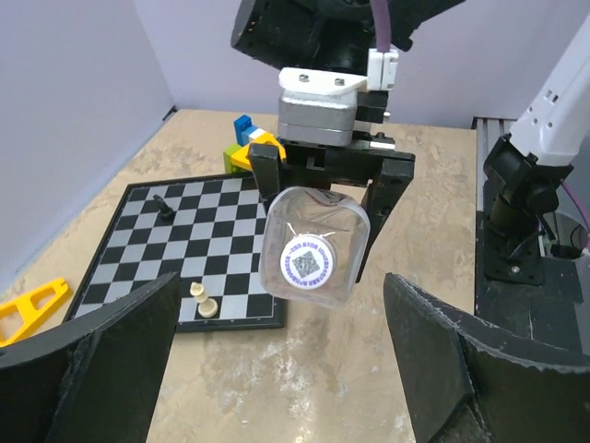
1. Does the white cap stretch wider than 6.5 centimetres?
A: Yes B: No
B
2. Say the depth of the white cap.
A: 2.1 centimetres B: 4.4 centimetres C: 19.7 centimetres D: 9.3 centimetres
C
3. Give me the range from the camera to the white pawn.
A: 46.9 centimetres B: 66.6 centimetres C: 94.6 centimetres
A
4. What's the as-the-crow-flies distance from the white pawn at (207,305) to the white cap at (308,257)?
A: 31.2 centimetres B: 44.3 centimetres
A
